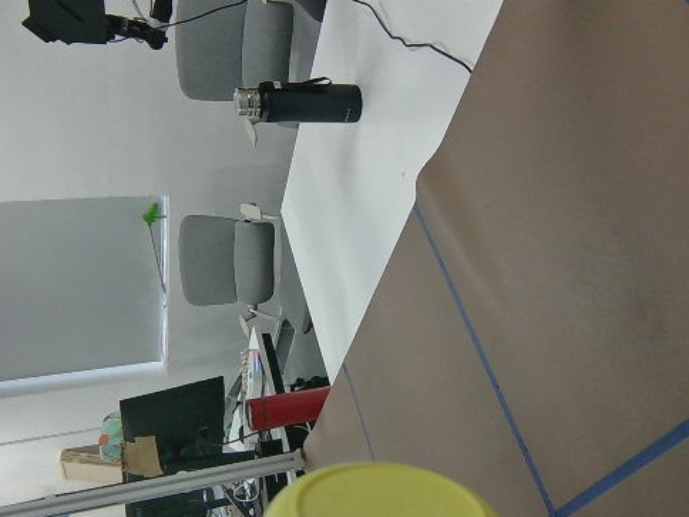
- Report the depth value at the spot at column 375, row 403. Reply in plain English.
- It's roughly 39.5 in from the lens.
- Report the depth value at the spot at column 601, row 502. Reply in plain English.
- It's roughly 21.2 in from the lens.
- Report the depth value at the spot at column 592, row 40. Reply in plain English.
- It's roughly 20.1 in from the lens.
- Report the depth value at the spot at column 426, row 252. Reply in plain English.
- It's roughly 31.7 in from the lens.
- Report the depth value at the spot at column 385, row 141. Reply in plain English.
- It's roughly 45.0 in from the lens.
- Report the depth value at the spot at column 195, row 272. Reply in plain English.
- It's roughly 120.0 in from the lens.
